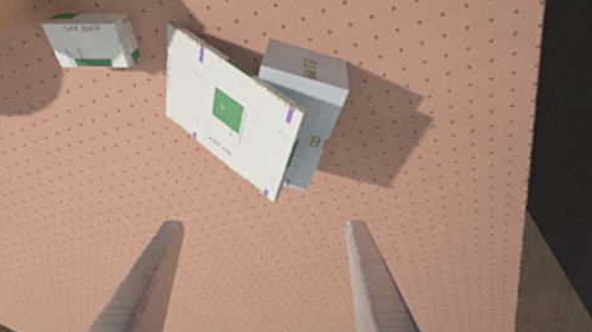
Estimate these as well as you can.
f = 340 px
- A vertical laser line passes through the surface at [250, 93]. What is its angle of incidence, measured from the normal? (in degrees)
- 35 degrees
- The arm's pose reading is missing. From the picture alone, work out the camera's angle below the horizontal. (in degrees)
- 50 degrees
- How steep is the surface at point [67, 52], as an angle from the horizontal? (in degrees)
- 0 degrees
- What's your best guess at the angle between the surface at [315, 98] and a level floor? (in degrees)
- 0 degrees
